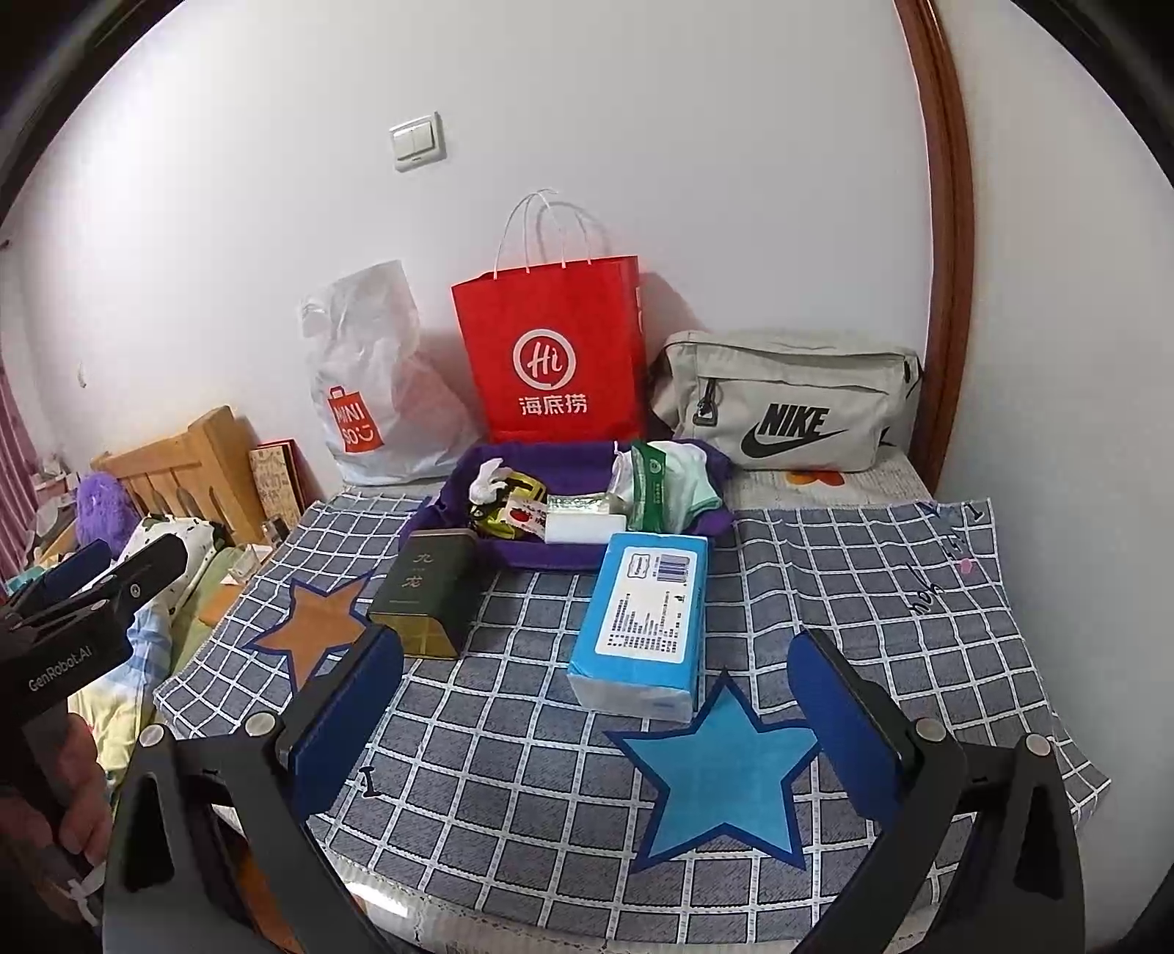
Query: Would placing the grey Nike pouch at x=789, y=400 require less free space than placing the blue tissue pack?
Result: no
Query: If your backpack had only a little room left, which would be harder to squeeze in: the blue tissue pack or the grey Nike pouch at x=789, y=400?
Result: the grey Nike pouch
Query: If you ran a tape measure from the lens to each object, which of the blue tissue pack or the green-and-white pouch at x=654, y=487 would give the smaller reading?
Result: the blue tissue pack
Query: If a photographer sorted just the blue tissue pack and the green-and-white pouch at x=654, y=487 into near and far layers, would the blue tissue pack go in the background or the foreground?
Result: the foreground
